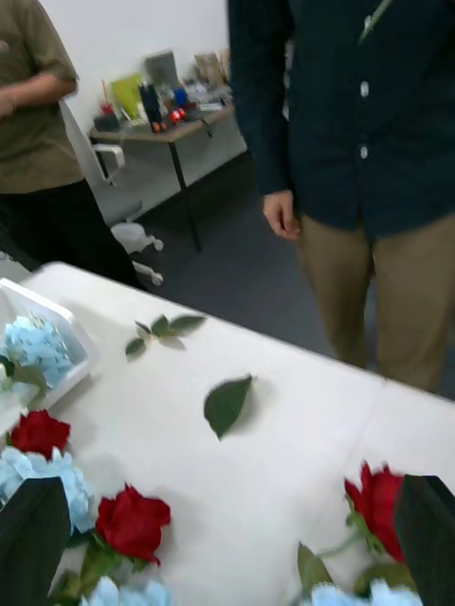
Is the separation between the spot at pixel (157, 133) and the camera under 0.9 meters? True or false?
False.
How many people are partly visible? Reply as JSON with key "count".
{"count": 2}
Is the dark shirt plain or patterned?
The dark shirt looks plain, with light buttons down the front.
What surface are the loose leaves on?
A white tabletop
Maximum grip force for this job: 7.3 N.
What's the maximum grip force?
7.3 N
